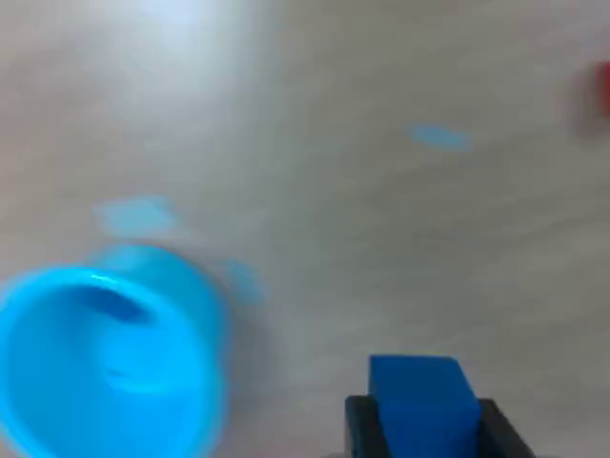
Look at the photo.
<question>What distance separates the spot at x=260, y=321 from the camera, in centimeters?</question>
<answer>~31.3 cm</answer>
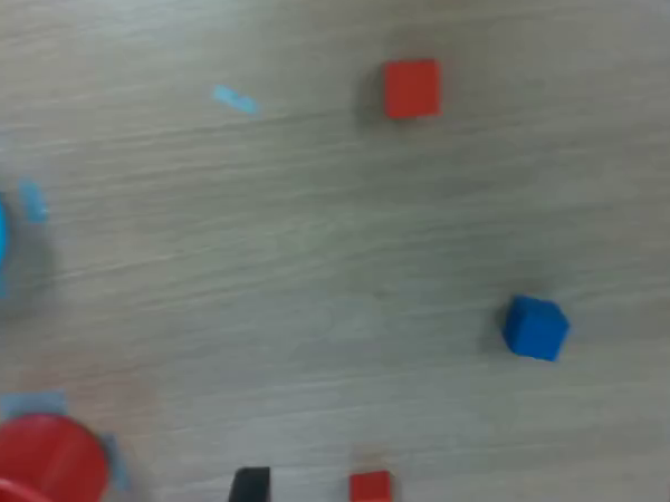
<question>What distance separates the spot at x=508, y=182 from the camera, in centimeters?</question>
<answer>~37.2 cm</answer>
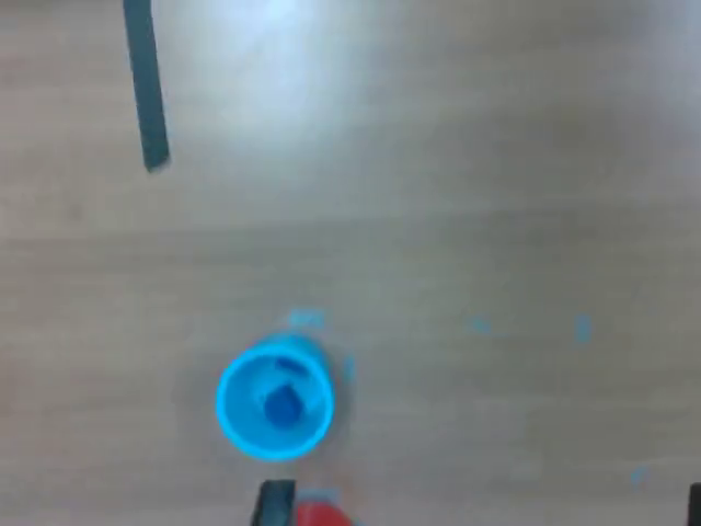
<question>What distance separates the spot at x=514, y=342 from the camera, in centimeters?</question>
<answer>~61.7 cm</answer>
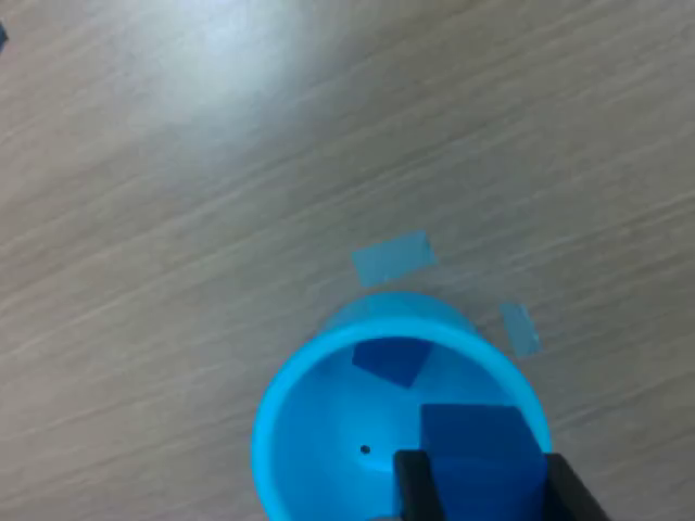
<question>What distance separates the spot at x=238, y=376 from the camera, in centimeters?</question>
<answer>~30.1 cm</answer>
